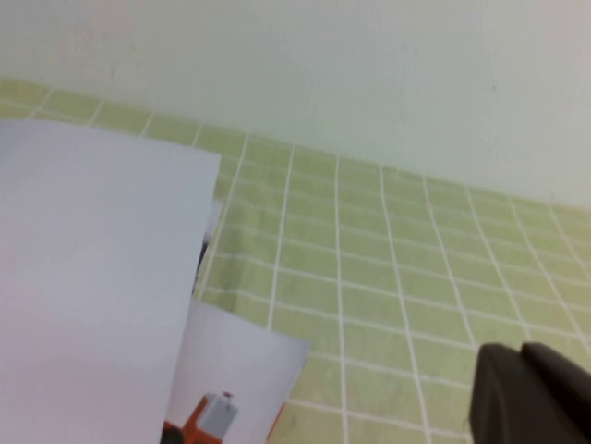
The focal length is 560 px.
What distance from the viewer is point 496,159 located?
563mm

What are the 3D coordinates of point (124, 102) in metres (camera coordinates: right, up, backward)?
(-0.163, 0.127, -0.544)

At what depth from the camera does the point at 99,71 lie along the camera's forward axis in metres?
0.528

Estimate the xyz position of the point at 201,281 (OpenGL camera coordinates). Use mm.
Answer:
(-60, -31, -369)

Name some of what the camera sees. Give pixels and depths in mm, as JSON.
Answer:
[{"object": "book", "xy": [93, 278], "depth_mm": 316}]

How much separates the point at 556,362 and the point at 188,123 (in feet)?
1.588

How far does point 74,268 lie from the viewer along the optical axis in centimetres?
31.9

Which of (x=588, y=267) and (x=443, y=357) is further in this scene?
(x=588, y=267)

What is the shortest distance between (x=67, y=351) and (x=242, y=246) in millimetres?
161

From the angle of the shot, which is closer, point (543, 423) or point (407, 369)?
point (543, 423)

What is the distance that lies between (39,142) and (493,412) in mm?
390

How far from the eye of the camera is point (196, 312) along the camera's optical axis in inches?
13.47

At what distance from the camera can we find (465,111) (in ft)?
1.748

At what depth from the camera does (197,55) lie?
514 mm

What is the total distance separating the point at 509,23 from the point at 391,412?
34.9 centimetres

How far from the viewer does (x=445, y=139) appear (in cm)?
55.2

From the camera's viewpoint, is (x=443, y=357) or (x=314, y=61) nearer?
(x=443, y=357)

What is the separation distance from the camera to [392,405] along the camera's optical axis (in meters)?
0.324
